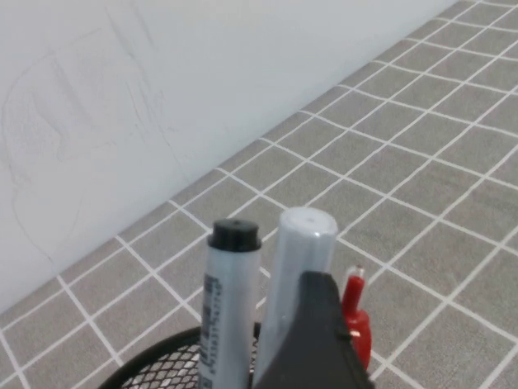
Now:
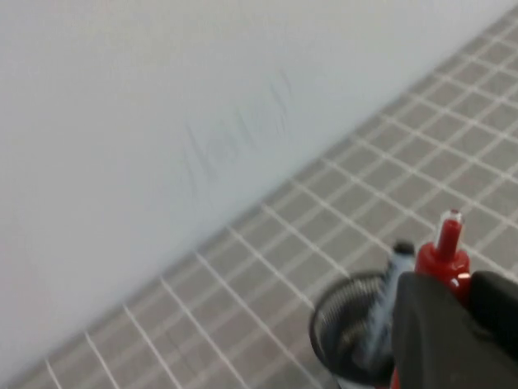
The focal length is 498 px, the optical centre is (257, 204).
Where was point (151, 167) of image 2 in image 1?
out of view
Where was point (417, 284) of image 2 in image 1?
on the gripper
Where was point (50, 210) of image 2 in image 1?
out of view
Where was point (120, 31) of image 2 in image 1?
out of view
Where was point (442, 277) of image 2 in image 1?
on the gripper
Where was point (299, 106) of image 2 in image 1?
[178, 115]
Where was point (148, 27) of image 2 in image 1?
out of view
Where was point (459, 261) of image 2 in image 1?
on the gripper
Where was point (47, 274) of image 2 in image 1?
out of view
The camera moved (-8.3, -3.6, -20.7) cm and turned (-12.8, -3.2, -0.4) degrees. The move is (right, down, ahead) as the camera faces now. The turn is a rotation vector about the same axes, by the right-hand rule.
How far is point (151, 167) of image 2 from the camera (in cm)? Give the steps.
Same point in image 1: out of view, so can't triangulate
Depth ≈ 48.1 cm
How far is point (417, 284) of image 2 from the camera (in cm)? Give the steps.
Same point in image 1: it moves with the camera, so can't triangulate
Depth ≈ 10.6 cm
